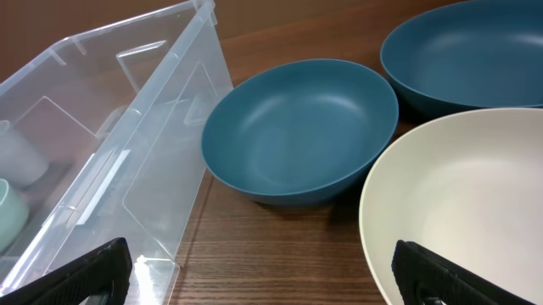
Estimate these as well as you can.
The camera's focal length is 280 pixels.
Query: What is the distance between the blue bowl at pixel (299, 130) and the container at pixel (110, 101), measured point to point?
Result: 356 mm.
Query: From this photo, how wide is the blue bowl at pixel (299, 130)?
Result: 194 mm.
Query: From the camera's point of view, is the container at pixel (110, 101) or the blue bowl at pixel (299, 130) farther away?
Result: The container.
